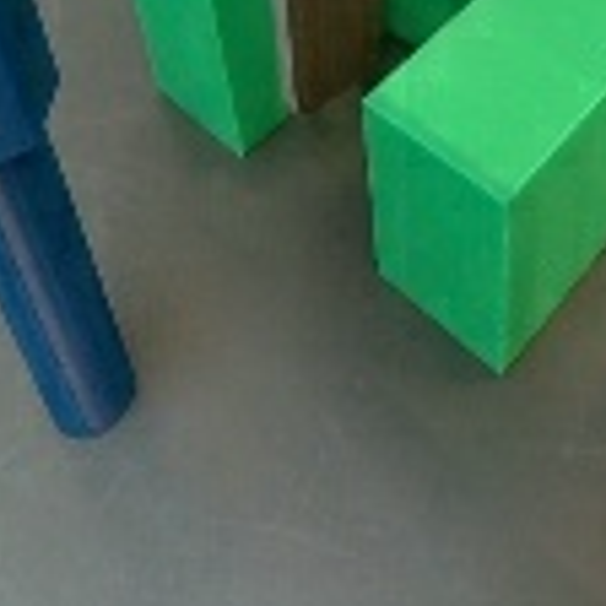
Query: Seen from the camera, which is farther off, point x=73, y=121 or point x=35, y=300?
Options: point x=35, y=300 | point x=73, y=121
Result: point x=73, y=121
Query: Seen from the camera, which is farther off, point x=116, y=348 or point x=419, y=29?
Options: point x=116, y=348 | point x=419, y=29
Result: point x=419, y=29
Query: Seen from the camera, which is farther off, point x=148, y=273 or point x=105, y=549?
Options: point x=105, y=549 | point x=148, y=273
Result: point x=148, y=273
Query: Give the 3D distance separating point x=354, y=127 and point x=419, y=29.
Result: 1.0 in.
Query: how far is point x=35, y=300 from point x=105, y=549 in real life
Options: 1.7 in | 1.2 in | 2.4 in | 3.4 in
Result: 1.2 in
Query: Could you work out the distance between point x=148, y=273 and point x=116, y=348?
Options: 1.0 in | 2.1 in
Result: 1.0 in
